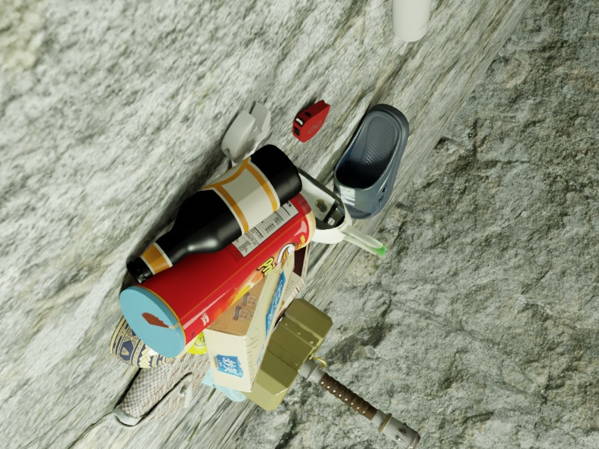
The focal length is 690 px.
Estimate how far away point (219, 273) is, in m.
0.683
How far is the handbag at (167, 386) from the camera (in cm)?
96.7
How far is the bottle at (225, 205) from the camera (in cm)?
66.4
